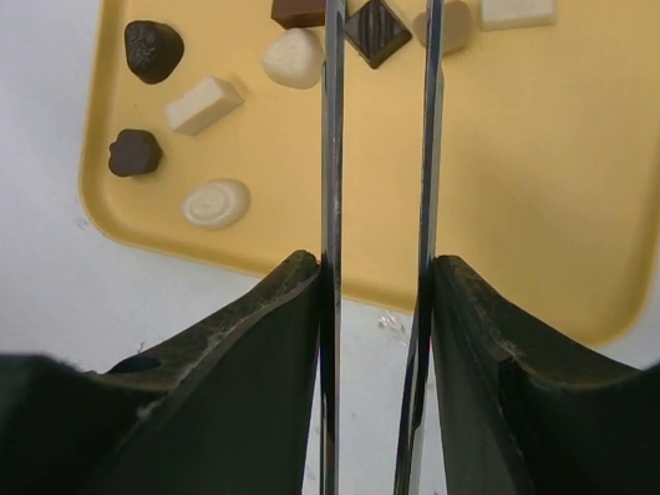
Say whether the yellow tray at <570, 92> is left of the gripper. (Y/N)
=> N
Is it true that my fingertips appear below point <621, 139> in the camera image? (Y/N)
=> Y
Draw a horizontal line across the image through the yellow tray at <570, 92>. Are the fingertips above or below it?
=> below
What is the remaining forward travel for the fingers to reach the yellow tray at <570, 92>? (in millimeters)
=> 123
